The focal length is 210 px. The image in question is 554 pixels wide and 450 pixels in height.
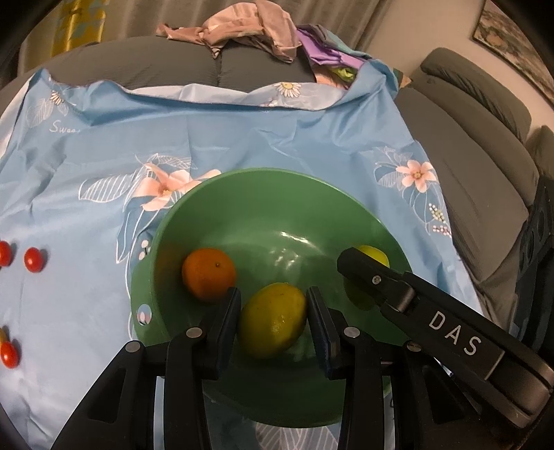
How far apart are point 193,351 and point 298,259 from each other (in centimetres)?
17.0

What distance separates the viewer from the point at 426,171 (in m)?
0.429

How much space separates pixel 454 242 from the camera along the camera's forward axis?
0.448m

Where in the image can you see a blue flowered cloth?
(242, 138)

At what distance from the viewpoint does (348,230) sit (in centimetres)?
21.4

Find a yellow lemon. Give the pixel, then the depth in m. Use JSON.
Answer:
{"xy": [273, 320], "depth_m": 0.097}

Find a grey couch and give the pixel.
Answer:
(467, 166)

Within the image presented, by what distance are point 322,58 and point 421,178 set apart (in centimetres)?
40.3

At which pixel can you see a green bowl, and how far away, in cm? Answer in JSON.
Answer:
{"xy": [221, 193], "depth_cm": 17.4}

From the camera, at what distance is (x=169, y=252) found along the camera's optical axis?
0.134 m

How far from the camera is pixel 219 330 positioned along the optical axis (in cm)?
8.0

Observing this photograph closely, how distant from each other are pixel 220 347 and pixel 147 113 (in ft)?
1.627

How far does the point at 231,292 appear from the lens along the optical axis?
109mm

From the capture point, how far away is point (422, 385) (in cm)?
4.5

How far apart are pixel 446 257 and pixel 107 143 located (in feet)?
2.240

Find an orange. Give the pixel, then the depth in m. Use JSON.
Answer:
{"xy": [208, 273], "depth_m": 0.152}

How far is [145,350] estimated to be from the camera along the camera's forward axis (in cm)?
6.5

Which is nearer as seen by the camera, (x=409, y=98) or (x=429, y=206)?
(x=429, y=206)

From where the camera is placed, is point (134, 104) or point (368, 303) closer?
point (368, 303)

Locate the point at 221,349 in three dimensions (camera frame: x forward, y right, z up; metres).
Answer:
(0.072, -0.021, -0.043)

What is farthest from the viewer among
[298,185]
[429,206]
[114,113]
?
[429,206]

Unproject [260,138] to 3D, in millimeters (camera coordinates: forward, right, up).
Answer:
(345, -27, 173)
